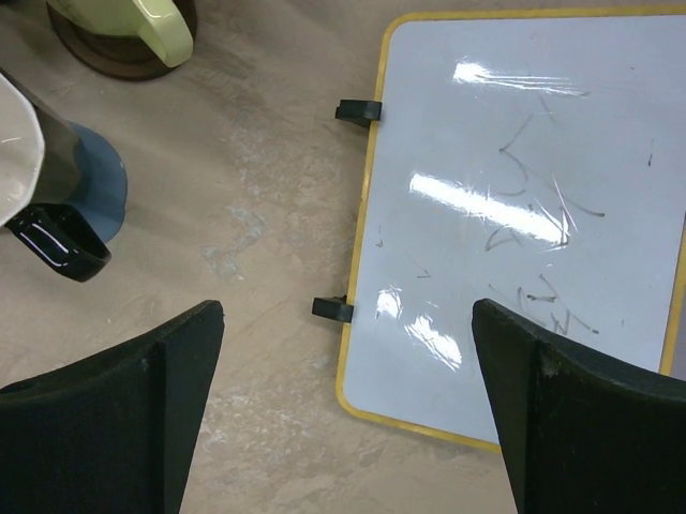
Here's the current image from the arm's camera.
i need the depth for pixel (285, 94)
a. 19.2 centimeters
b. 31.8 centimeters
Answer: b
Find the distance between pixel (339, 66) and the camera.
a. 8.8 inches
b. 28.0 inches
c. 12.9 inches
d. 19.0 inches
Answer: c
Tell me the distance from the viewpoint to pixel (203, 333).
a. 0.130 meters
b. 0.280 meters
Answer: a
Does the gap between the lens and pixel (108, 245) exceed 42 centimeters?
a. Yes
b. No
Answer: b
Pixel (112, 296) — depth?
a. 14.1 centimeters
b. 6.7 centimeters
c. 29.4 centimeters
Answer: c
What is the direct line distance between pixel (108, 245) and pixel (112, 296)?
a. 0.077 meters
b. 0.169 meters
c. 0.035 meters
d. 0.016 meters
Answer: c
